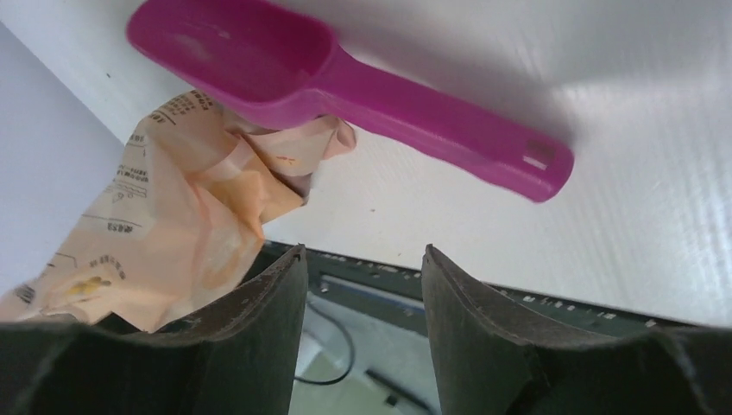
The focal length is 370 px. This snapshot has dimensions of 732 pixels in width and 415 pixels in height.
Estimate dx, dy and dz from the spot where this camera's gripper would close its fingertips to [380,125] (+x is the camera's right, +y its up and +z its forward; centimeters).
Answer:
(0.7, 5.3, 1.6)

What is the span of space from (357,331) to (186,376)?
1.924ft

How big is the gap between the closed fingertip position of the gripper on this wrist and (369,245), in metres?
0.198

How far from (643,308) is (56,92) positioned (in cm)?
88.8

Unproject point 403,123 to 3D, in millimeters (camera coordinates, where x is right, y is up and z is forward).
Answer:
(14, 35, 155)

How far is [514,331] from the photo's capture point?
68mm

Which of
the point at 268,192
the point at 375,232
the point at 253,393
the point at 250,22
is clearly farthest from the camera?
the point at 375,232

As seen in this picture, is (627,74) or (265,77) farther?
(265,77)

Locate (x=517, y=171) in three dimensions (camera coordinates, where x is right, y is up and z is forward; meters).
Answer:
(0.059, 0.014, 0.147)

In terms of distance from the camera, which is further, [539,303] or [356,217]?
[356,217]

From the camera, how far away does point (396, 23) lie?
0.161m

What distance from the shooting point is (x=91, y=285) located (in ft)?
0.684

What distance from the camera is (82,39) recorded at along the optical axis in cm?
41.8

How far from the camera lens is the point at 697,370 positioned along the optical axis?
3.1cm

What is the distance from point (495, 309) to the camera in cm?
8.4

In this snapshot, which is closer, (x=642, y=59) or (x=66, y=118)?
(x=642, y=59)

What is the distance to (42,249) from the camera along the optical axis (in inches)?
26.06

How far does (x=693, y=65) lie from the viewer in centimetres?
11.1

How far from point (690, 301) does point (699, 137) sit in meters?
0.093

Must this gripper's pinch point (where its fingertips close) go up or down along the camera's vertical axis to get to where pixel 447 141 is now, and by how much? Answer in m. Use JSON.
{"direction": "up", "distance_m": 0.044}

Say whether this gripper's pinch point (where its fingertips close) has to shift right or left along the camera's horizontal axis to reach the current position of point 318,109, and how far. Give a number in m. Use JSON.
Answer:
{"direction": "left", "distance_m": 0.023}

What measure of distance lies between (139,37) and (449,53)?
0.516 ft

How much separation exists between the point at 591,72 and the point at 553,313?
167 millimetres

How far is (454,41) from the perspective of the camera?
151mm

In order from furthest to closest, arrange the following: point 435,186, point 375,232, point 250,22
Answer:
1. point 375,232
2. point 435,186
3. point 250,22

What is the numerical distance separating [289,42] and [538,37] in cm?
11.0

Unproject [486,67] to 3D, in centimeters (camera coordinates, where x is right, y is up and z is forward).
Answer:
(4.8, 5.7, 15.1)
